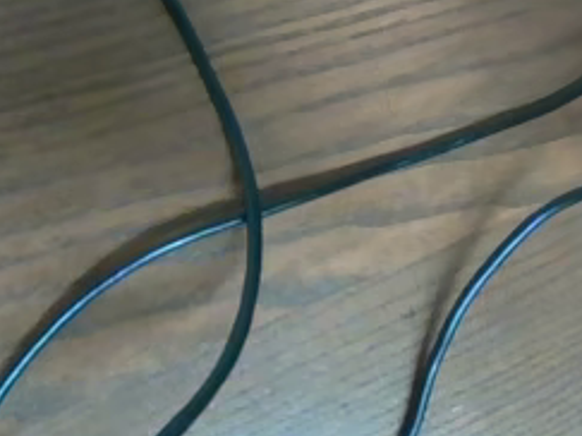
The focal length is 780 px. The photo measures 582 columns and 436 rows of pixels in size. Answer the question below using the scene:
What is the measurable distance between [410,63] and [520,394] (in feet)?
0.406

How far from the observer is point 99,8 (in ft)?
0.877

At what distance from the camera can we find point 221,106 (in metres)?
0.265

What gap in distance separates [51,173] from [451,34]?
0.479 feet

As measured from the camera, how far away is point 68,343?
0.821 ft

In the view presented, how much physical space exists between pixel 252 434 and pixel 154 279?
0.059m

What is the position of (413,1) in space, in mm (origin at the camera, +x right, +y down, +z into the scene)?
(45, -79, 282)

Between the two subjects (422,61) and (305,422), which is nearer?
(305,422)

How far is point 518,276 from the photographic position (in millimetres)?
271

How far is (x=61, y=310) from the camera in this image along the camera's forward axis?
25.1cm

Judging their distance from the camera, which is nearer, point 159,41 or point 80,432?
point 80,432

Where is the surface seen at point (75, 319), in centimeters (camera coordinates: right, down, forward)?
(-6.6, 3.2, 25.2)

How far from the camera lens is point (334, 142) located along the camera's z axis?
270 mm

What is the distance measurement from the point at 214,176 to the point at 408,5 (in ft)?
0.309

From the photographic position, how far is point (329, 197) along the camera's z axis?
0.267m

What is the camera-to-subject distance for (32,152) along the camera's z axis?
0.846ft

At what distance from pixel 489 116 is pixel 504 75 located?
0.056 feet

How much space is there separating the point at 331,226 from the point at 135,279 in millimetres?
66

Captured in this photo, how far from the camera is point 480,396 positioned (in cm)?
26.3

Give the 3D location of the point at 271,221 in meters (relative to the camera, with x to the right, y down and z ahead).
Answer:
(-0.005, 0.001, 0.264)
